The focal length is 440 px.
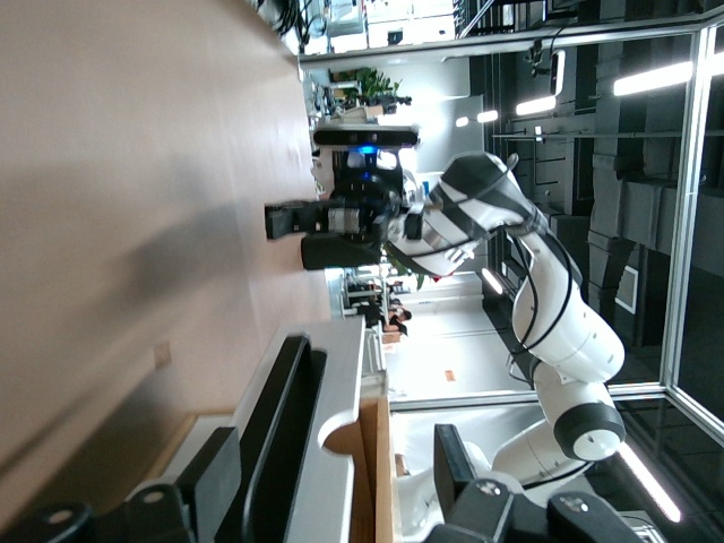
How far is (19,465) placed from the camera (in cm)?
25.1

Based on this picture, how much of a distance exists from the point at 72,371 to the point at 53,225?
0.327 feet

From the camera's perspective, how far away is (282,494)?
0.205 meters

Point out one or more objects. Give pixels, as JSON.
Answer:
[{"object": "handle", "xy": [278, 429]}]

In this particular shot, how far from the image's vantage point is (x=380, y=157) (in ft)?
1.606

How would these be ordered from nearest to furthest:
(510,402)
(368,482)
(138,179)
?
(368,482)
(138,179)
(510,402)

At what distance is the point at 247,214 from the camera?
70.4cm

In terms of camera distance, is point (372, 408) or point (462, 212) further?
point (462, 212)

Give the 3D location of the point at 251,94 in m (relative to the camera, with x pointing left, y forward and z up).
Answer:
(0.205, 0.784, 0.327)

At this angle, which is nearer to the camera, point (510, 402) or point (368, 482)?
point (368, 482)

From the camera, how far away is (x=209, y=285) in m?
0.538

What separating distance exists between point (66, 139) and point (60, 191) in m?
0.041

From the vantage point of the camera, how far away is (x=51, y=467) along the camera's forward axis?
0.893 ft

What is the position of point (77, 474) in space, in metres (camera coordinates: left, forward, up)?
(0.195, 0.293, -0.134)

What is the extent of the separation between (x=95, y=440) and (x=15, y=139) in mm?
209

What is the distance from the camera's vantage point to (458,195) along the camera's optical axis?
1.760ft

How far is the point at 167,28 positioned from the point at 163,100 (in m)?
0.091

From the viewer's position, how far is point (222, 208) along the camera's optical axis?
59.8cm
